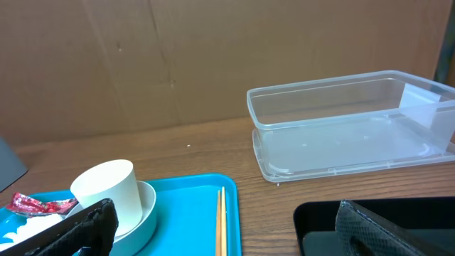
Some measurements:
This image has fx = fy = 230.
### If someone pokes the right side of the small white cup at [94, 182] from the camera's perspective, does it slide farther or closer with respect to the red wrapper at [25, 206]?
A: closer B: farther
A

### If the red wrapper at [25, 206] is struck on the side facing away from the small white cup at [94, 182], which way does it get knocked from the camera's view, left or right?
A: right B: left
A

